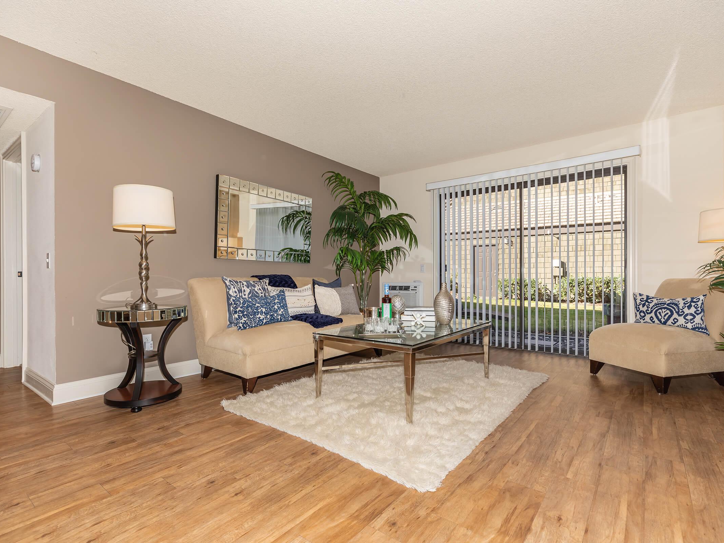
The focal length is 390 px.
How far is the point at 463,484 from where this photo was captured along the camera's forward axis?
1721mm

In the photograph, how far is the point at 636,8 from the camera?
94.5 inches

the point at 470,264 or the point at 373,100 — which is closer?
the point at 373,100

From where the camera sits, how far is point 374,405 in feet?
8.60

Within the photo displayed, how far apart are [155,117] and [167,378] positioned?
2.21 m

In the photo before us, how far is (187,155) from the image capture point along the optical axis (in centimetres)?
355

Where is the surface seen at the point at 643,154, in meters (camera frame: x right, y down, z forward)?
(2.94, -1.23, 4.23)

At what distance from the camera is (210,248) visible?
3.76 m

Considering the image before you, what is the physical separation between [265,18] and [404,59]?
1.04m

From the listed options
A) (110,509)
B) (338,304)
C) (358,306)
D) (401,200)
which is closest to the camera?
(110,509)

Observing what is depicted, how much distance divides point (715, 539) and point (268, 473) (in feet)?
5.50

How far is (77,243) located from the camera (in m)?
2.83

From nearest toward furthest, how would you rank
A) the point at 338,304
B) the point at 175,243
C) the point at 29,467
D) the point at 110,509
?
the point at 110,509
the point at 29,467
the point at 175,243
the point at 338,304

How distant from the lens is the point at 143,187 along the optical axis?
8.62 ft

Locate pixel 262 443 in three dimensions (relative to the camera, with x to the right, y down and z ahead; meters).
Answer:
(-0.54, 0.93, 2.08)

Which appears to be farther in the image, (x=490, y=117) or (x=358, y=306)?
(x=358, y=306)

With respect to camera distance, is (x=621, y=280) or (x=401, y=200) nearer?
(x=621, y=280)

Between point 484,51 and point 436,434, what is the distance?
2.58 metres

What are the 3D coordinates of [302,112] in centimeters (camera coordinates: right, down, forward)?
(-58, -155, 378)

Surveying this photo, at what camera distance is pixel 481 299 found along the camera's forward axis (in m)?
5.21

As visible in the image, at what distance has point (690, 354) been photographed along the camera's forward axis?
3027mm

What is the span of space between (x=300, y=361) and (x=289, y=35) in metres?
2.41

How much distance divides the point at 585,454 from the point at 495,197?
3713 mm
